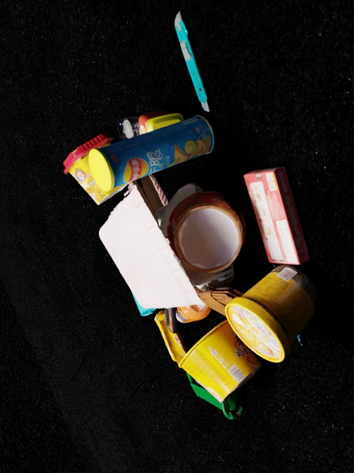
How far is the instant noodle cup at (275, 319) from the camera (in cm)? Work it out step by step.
Edges: (241, 341), (314, 288)
Real span ~ 14.0 cm
Span in pixels = sqrt((314 - 241)**2 + (341 - 288)**2) = 90 px
Focal length ~ 600 px
Distance = focal length * real span / span in pixels = 600 * 14.0 / 90 = 93.3 cm
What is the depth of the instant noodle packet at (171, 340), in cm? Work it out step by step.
Edges: (158, 312), (181, 361)
Real span ~ 12.6 cm
Span in pixels = sqrt((181 - 158)**2 + (361 - 312)**2) = 54 px
Distance = focal length * real span / span in pixels = 600 * 12.6 / 54 = 140.0 cm
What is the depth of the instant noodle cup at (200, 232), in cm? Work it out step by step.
Edges: (206, 191), (206, 274)
Real span ~ 13.7 cm
Span in pixels = 274 - 191 = 83 px
Distance = focal length * real span / span in pixels = 600 * 13.7 / 83 = 99.0 cm
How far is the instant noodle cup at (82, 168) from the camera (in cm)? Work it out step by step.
Edges: (78, 146), (112, 197)
Real span ~ 13.8 cm
Span in pixels = sqrt((112 - 78)**2 + (197 - 146)**2) = 61 px
Distance = focal length * real span / span in pixels = 600 * 13.8 / 61 = 135.7 cm
